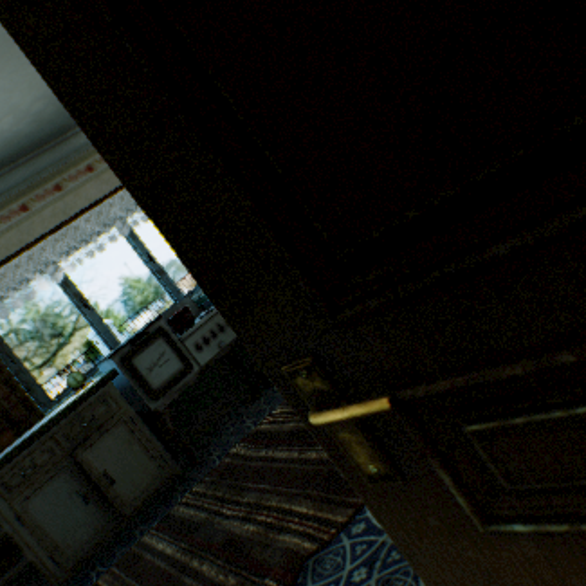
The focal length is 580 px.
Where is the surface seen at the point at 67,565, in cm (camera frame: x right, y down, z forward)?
(-176, 212, 412)

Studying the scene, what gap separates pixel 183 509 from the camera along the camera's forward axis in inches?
161

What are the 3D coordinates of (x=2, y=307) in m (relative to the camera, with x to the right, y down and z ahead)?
(-36.20, 1.79, 67.12)

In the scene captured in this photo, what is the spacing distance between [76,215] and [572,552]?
5431 millimetres

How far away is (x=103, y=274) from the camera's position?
72.6m

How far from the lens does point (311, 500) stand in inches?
120

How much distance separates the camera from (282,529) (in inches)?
116

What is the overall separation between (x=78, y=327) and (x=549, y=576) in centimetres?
7624

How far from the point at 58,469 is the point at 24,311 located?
235ft

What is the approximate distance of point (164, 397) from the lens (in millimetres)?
4933

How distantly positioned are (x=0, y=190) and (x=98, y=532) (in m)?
3.26

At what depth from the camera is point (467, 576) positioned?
0.91 metres

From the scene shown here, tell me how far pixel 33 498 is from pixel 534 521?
428 centimetres

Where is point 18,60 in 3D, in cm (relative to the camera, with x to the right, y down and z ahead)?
(-186, -156, 380)

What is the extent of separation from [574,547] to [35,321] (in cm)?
7587

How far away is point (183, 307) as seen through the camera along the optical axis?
19.0 ft

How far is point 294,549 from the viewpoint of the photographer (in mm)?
2657

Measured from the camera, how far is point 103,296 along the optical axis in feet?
238
